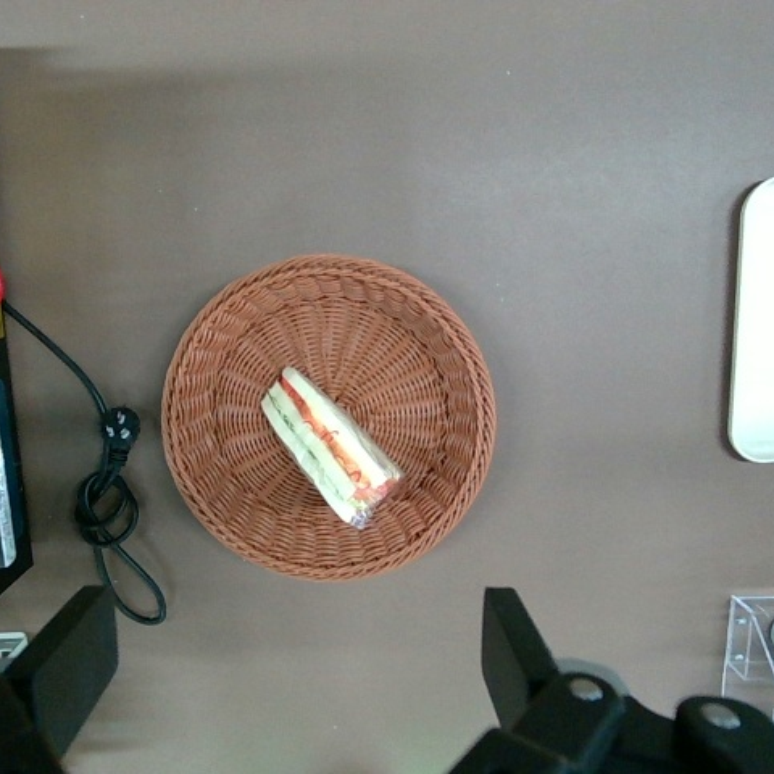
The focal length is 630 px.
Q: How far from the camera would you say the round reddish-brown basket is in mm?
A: Estimated at 590 millimetres.
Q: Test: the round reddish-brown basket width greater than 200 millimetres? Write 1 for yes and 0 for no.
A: 1
